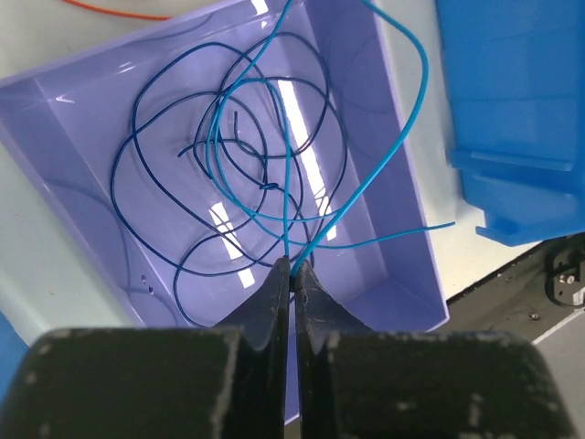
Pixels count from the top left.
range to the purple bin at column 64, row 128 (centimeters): 19
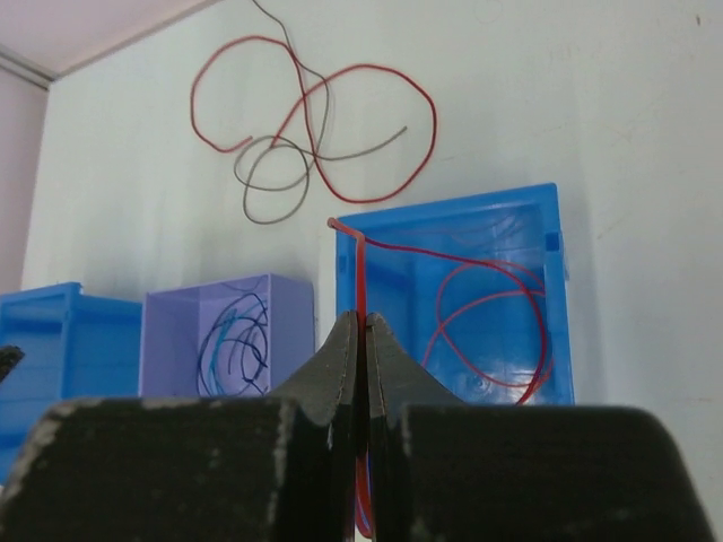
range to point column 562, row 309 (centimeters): 25
